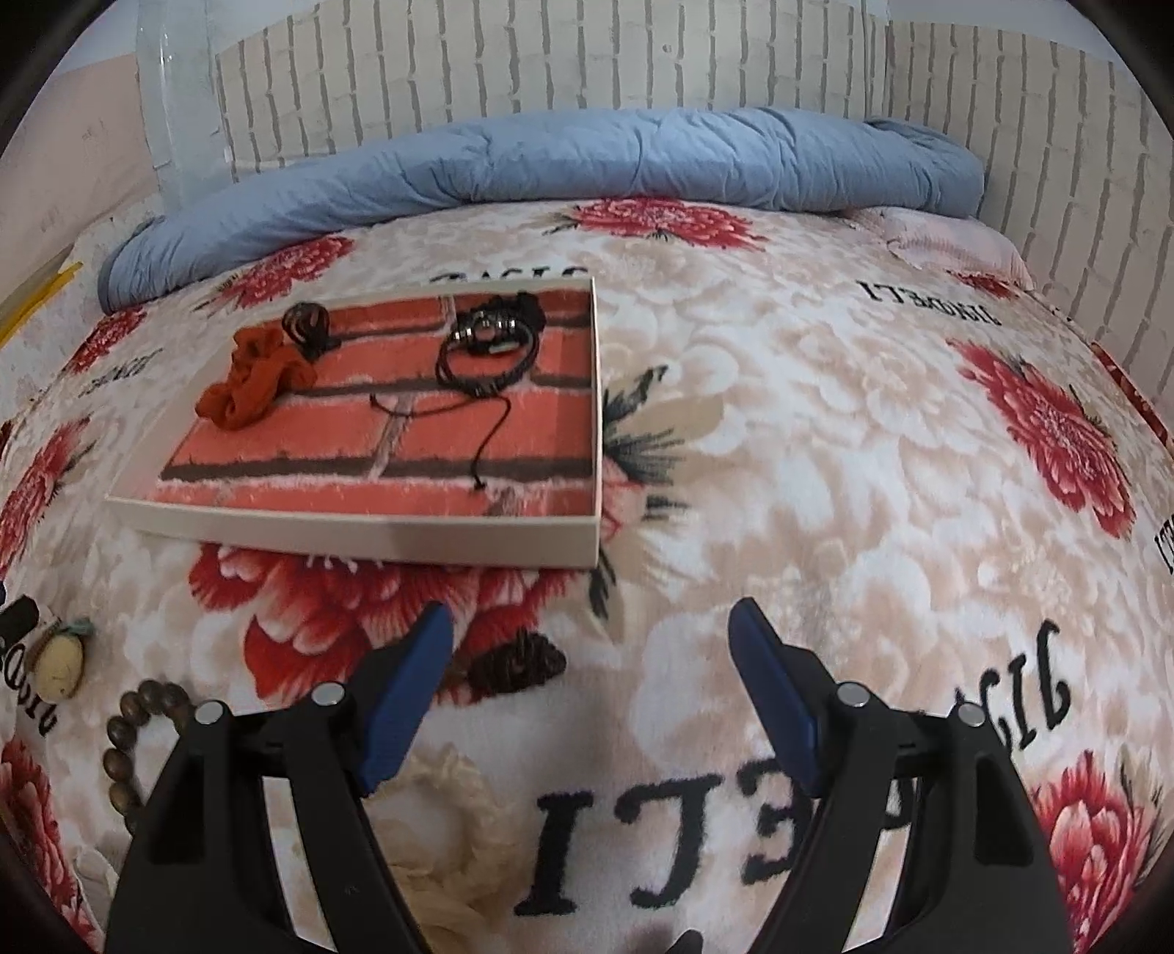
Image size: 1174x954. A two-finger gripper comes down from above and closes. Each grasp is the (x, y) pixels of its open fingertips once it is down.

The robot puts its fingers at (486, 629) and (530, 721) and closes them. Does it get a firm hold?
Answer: Yes

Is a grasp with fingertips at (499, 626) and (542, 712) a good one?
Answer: Yes

